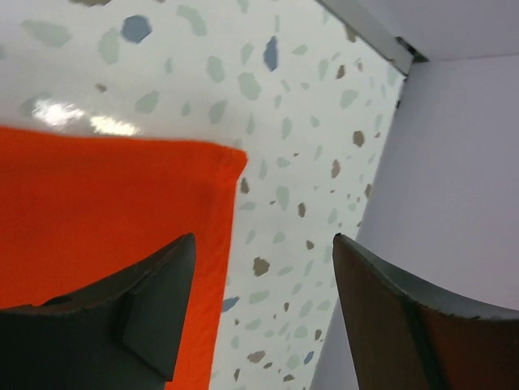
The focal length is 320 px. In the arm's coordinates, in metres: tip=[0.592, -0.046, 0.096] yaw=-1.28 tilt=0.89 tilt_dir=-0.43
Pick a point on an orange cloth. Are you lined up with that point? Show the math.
Orange cloth: pixel (91, 205)
Spot straight below the gripper: (192, 205)
Gap right in the picture ≈ -0.058 m
Gap up in the picture ≈ 0.011 m
Picture right, in the arm's axes = (cos(yaw), sin(yaw)) = (cos(-1.28), sin(-1.28)) = (0.287, -0.958)
Picture up, in the arm's axes = (-sin(yaw), cos(yaw)) = (0.958, 0.287)
Move = gap right · picture right + gap up · picture up = -0.058 · (0.287, -0.958) + 0.011 · (0.958, 0.287) = (-0.006, 0.059) m
New position = tip + move = (0.592, -0.046) + (-0.006, 0.059) = (0.586, 0.013) m
Length of the move = √((-0.006)² + 0.059²) = 0.059 m
Lined up (within 0.02 m)? 0.059 ≥ 0.02, so no
